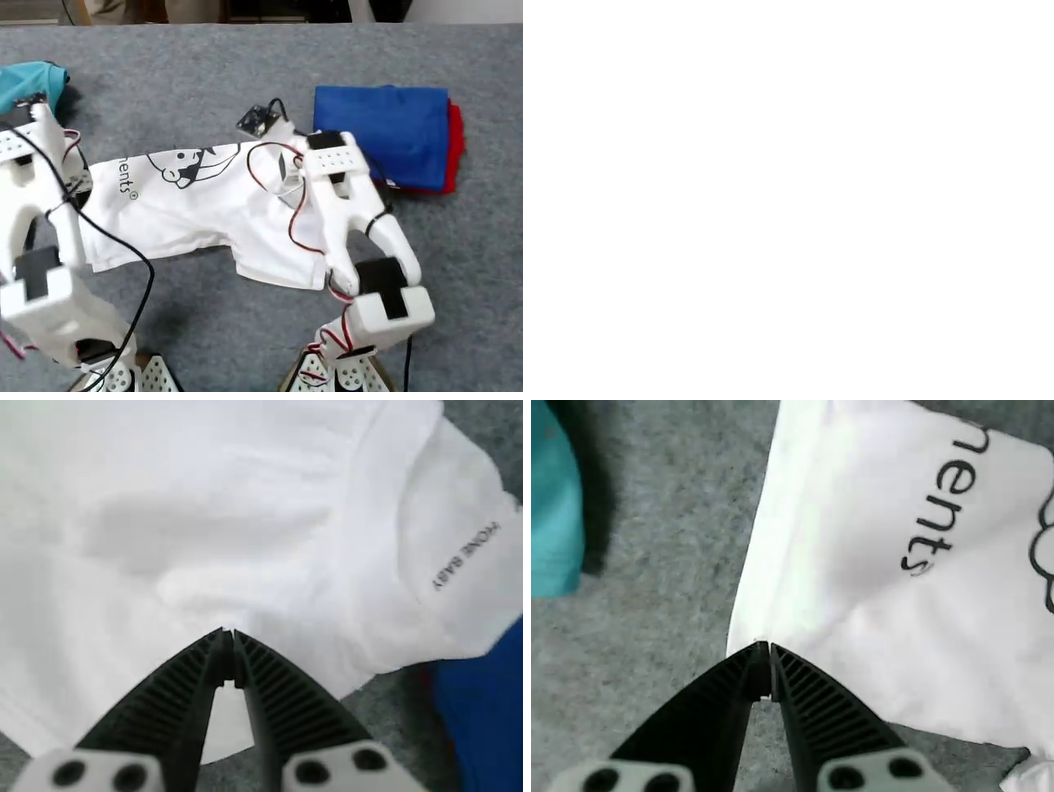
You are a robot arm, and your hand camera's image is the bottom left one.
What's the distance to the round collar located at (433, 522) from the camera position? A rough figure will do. The camera is 13 centimeters from the round collar located at (433, 522).
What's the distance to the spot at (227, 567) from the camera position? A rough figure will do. The camera is 14 centimeters from the spot at (227, 567).
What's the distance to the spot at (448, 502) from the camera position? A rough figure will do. The camera is 13 centimeters from the spot at (448, 502).
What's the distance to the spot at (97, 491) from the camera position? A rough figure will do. The camera is 13 centimeters from the spot at (97, 491).
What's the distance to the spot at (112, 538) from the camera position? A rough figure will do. The camera is 14 centimeters from the spot at (112, 538).
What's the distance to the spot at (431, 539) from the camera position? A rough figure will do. The camera is 13 centimeters from the spot at (431, 539).
